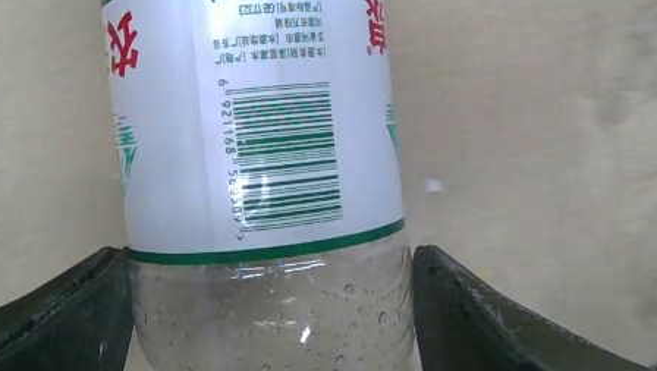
The camera is separated from the surface at 462,320 by 10 cm.
In camera coordinates, the surface at 332,186 has a depth of 12 cm.
The direct distance between the surface at 603,206 and the surface at 207,289 works out to 18 cm.
The surface at 207,289 has a depth from the camera of 12 cm.
The depth of the surface at 186,82 is 11 cm.
The surface at 329,134 sits 12 cm from the camera.
